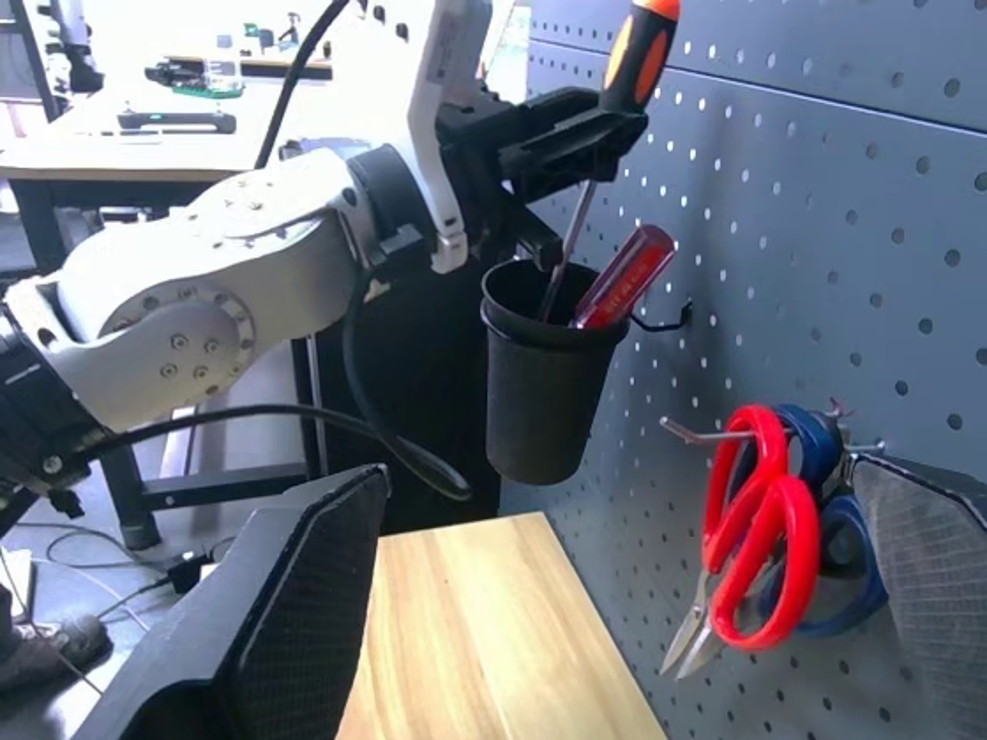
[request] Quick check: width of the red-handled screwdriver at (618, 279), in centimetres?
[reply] 2.2 cm
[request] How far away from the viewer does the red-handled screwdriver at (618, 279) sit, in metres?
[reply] 0.333 m
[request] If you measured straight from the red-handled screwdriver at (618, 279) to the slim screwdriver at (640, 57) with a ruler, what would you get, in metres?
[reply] 0.096 m
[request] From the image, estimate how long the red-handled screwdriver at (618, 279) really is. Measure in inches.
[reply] 2.4 in
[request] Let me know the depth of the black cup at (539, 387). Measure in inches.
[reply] 14.3 in
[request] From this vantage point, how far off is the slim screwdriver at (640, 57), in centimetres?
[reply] 29.5 cm
